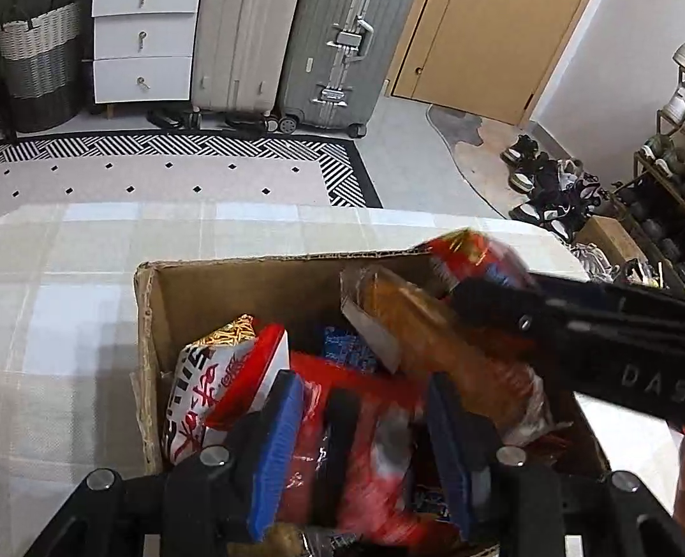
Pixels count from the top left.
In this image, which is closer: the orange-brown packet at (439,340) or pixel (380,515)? The closer one is pixel (380,515).
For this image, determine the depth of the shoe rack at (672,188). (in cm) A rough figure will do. Looks like 111 centimeters.
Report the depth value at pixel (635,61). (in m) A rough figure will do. Estimated at 1.38 meters.
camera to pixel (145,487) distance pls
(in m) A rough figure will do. The camera is 0.07 meters from pixel (145,487).
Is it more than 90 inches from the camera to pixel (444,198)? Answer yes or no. no
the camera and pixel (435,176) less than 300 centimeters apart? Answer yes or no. yes
